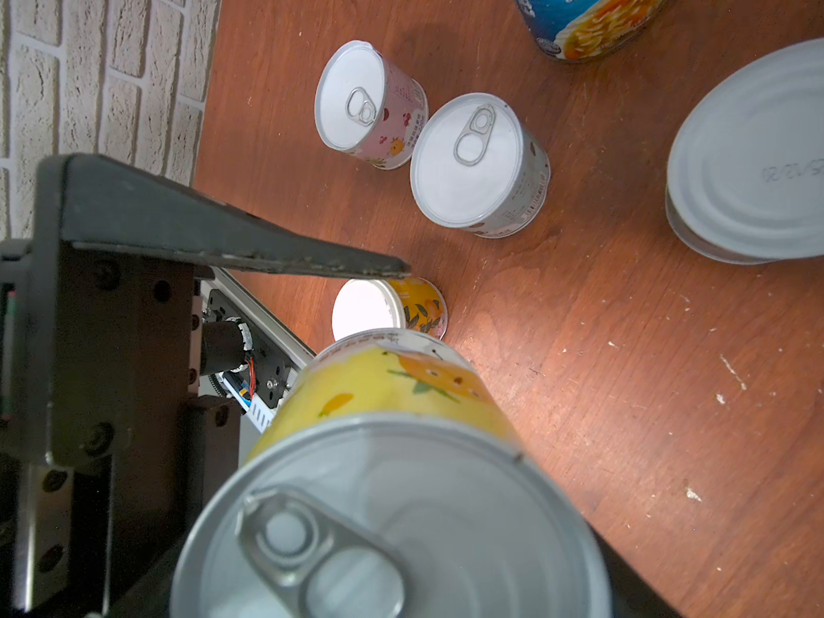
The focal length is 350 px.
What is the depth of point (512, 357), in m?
0.26
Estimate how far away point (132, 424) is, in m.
0.10
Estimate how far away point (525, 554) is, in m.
0.06
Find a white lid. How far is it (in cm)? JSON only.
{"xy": [786, 149], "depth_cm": 13.4}
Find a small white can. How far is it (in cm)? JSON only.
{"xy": [481, 170], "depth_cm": 21.0}
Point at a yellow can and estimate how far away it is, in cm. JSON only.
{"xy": [388, 370], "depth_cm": 7.9}
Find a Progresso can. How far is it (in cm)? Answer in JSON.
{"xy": [577, 29], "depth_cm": 19.3}
